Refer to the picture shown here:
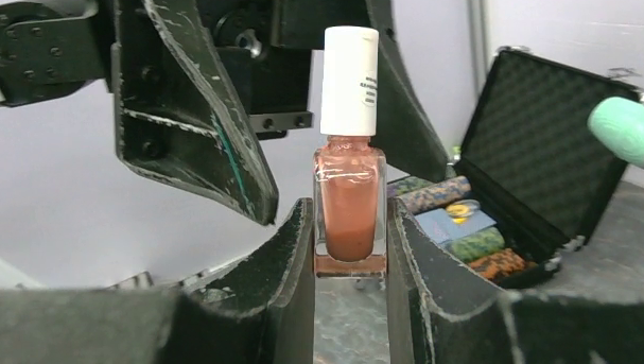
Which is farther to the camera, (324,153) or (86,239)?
(86,239)

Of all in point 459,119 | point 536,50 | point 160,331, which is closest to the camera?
point 160,331

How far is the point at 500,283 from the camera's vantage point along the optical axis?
1.732 feet

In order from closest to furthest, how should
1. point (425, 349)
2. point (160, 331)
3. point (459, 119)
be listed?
point (160, 331), point (425, 349), point (459, 119)

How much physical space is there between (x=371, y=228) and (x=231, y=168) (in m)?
0.06

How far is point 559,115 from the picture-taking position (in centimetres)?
58.8

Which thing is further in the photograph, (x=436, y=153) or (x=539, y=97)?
(x=539, y=97)

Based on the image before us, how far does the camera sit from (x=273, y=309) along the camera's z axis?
0.223 feet

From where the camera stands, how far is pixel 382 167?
0.405ft

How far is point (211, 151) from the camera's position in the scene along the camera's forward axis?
0.17 meters

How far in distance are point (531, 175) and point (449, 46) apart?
0.36 meters

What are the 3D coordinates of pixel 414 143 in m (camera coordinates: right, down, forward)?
(0.044, -0.018, 0.215)

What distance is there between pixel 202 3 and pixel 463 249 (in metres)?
0.47

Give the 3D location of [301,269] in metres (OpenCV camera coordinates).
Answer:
(-0.004, 0.017, 0.094)

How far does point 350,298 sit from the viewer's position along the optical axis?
0.61 metres

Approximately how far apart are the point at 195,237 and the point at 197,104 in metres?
0.66

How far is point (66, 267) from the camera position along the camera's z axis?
0.73 m

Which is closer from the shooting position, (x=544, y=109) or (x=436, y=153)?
(x=436, y=153)

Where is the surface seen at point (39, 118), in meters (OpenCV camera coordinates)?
(-0.377, -0.087, 0.639)

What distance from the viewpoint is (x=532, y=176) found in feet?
2.05

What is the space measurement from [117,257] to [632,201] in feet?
2.61

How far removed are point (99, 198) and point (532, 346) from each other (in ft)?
2.49

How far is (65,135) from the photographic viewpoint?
660 millimetres
